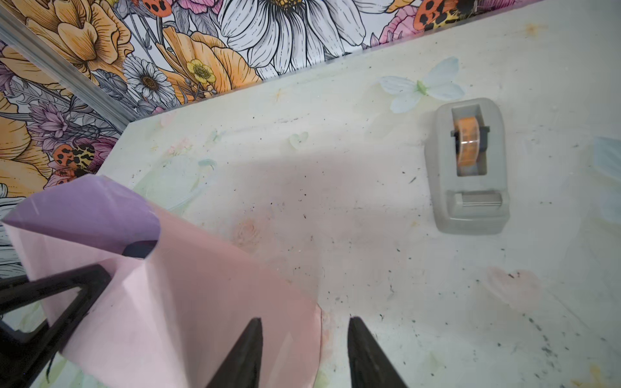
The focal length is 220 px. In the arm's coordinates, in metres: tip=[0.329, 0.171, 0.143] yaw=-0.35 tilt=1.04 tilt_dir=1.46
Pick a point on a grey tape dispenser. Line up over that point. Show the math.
Grey tape dispenser: at (468, 168)
Going straight down, the gripper lands at: (356, 334)
Gap right in the picture ≈ 0.122 m
Gap up in the picture ≈ 0.122 m
Picture right, in the arm's axes = (cos(yaw), sin(yaw)) = (cos(-0.35), sin(-0.35)) = (0.939, -0.343)
Picture up, in the arm's axes = (-sin(yaw), cos(yaw)) = (0.343, 0.939)
Move = gap right * picture right + gap up * picture up = 0.122 * (0.939, -0.343) + 0.122 * (0.343, 0.939) = (0.156, 0.073) m
Target = tip + move = (0.329, 0.171) + (0.156, 0.073) = (0.485, 0.244) m
Distance to move = sqrt(0.156^2 + 0.073^2) = 0.172 m
Already lined up (within 0.02 m)? 0.172 >= 0.02, so no
